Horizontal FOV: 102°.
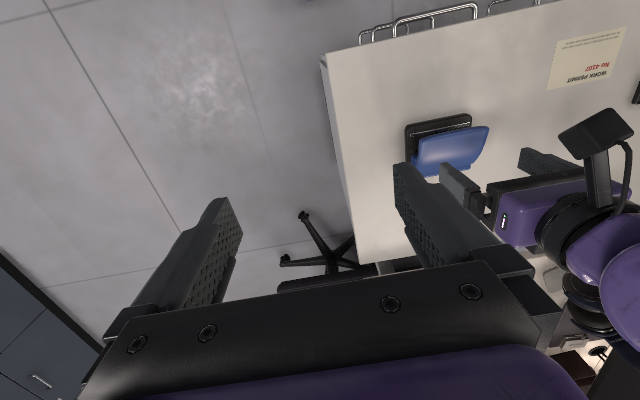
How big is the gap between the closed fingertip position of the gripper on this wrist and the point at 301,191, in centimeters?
115.9

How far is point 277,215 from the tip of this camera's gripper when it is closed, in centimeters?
124.4

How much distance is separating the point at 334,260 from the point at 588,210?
121.1cm

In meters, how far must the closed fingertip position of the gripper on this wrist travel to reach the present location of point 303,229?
1.29

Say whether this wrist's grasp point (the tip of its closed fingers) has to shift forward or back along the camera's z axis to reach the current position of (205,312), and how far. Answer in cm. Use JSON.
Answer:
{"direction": "back", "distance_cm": 8.7}

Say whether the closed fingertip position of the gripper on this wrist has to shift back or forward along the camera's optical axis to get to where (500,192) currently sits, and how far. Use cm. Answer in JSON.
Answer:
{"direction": "forward", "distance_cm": 9.3}

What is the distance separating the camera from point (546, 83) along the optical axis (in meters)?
0.44

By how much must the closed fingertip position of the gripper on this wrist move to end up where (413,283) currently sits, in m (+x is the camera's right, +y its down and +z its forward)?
(0.026, 0.019, -0.092)

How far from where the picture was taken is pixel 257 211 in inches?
53.45

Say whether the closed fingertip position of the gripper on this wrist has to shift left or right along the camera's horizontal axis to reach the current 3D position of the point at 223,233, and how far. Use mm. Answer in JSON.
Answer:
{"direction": "left", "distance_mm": 46}

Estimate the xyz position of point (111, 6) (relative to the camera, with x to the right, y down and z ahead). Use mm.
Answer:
(-734, -681, 911)

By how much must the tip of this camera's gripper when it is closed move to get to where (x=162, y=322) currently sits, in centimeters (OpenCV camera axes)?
(-3.6, 3.1, -8.7)

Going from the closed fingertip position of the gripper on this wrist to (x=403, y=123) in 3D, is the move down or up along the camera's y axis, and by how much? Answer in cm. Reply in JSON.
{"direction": "up", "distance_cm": 13.8}

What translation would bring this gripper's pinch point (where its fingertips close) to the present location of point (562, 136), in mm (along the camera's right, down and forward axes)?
(182, -47, 37)

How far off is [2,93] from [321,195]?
1.37 metres

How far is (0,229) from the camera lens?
1.35 metres

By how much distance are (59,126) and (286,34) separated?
1.04 metres

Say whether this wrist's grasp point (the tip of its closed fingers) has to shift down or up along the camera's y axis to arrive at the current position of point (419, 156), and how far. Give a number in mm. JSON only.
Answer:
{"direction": "up", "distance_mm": 73}

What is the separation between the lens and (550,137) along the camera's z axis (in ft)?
1.60

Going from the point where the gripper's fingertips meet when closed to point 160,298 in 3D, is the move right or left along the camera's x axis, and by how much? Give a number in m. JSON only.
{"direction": "left", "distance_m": 0.050}
